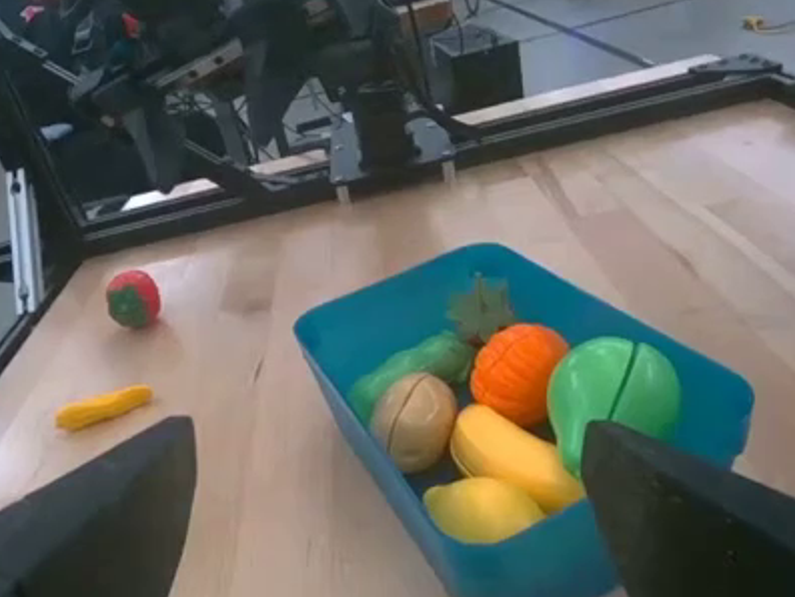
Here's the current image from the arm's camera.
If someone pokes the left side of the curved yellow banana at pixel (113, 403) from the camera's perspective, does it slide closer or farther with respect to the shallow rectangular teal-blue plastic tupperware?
closer
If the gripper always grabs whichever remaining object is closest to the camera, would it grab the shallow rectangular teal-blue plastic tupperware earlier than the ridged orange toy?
yes
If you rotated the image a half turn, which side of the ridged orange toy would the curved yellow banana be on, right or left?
right
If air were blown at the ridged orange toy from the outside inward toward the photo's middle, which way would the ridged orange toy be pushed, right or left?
left
